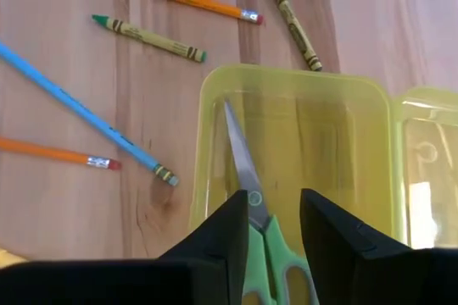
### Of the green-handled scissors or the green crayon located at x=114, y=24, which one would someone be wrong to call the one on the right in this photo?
The green crayon.

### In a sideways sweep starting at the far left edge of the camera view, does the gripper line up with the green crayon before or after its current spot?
Before.

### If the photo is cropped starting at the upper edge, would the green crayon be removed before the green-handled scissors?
Yes.

